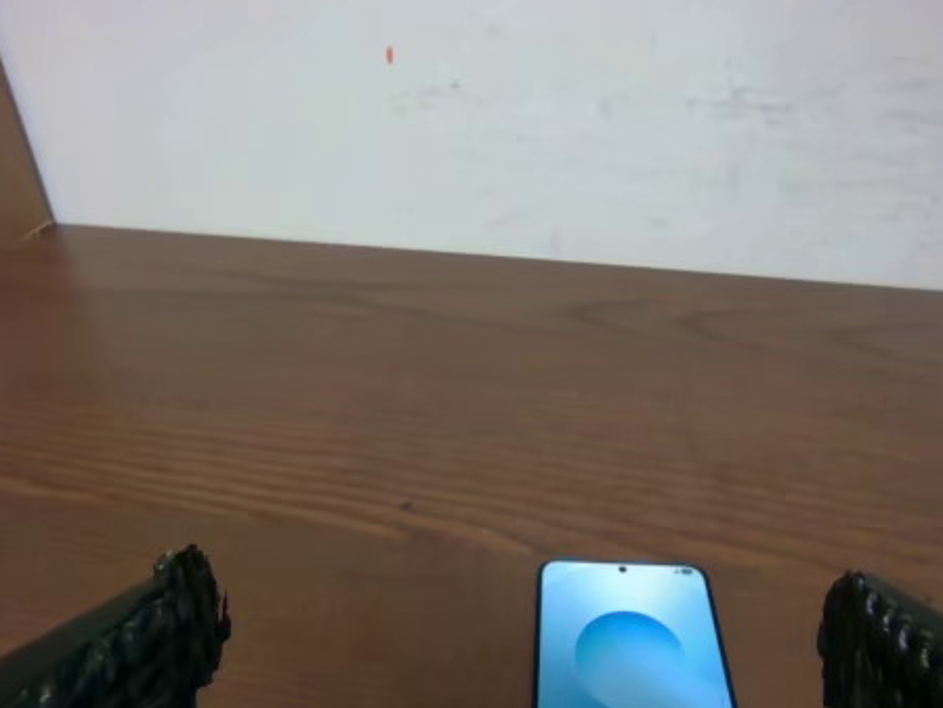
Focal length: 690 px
Question: how far till the fingertips are even with the phone
Answer: Looks like 5 inches.

Question: Where does the phone sit, left or right, with respect to the gripper?
Answer: Right for the phone.

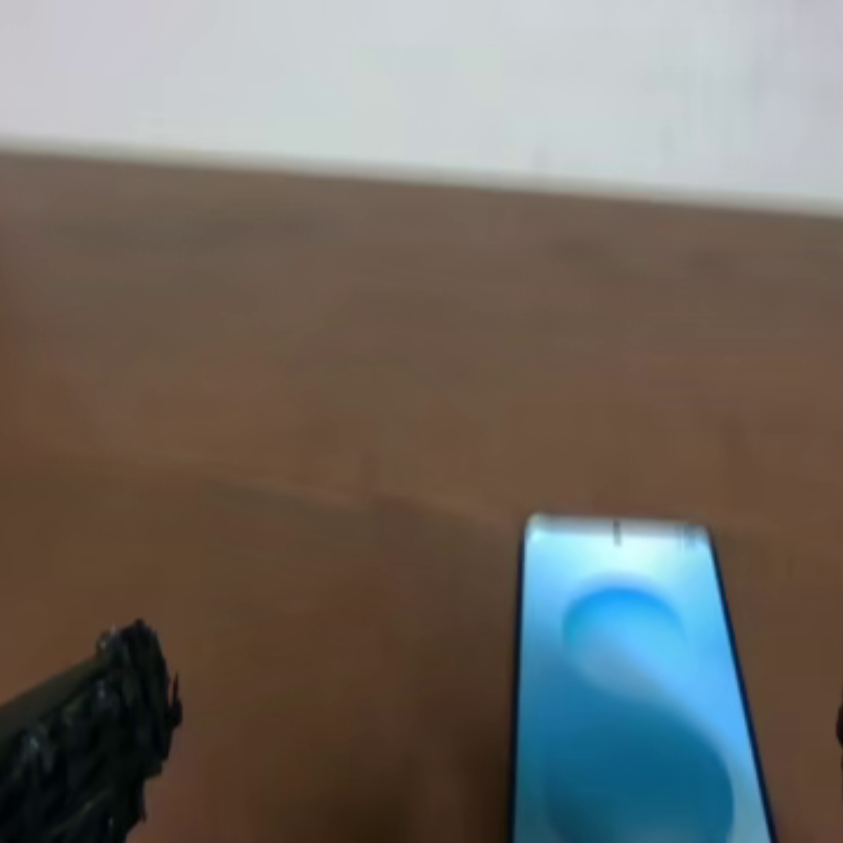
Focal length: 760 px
Question: how far till the fingertips are even with the phone
Answer: Looks like 4 inches.

Question: Where does the phone sit, left or right, with respect to the gripper?
Answer: Right for the phone.

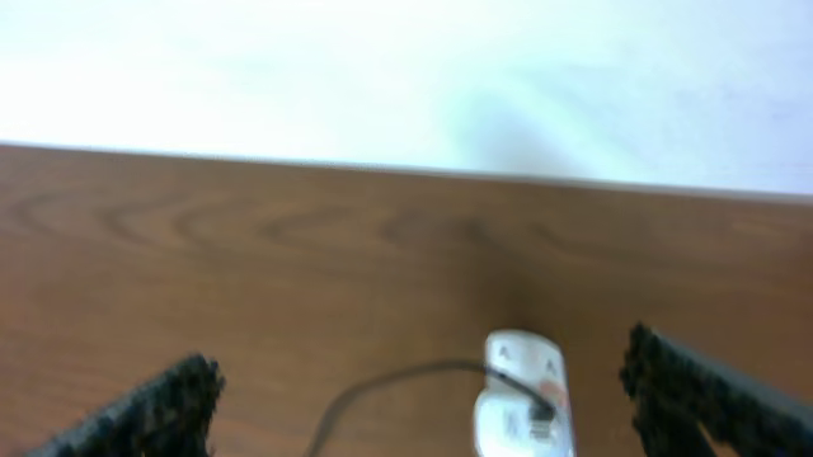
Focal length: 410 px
Question: how far till the fingertips are even with the white adapter
Answer: Looks like 5 inches.

Question: Where does the white adapter sit, left or right, with respect to the gripper?
Answer: Right for the white adapter.

